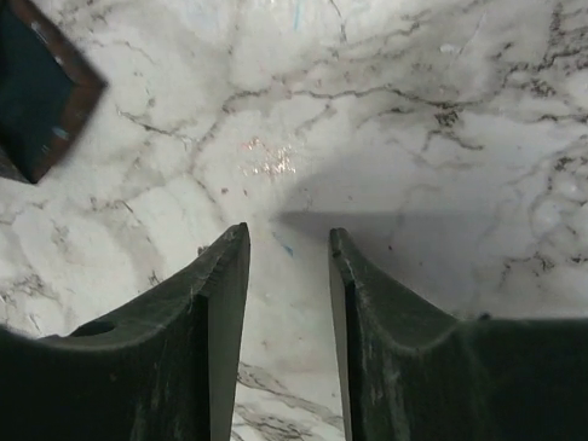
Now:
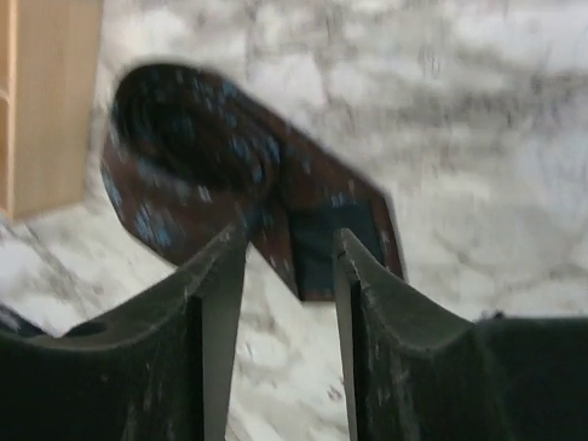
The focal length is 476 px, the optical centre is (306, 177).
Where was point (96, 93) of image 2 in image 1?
out of view
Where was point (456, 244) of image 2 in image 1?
[137, 111]
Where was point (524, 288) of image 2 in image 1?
[209, 138]
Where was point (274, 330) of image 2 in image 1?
[43, 289]
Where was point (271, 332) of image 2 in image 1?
[42, 293]
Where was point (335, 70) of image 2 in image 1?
out of view
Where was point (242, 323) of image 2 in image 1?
[19, 292]
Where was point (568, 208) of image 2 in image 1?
[208, 16]
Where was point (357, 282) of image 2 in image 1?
on the gripper
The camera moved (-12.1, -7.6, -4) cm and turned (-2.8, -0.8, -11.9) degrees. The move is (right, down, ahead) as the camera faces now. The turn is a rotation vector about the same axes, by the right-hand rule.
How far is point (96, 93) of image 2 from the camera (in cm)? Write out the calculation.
Match in image 1: out of view, so can't triangulate
Estimated depth ~ 32.3 cm
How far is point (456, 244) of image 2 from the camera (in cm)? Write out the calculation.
Match in image 1: (137, 111)
Lens distortion: small
Without the rotation = (137, 111) rotated by (2.8, 0.8, 11.9) degrees = (163, 55)
Disparity in x = 163 - 456 = -293 px
Pixels from centre = 163 - 306 = -143 px
Depth = (focal length * move right - pixels from centre * move ahead) / disparity = (476 * (-12.1) - (-143) * (-4)) / (-293) = (-5759.6 - 572) / (-293) = -6331.6 / (-293) = 21.6 cm
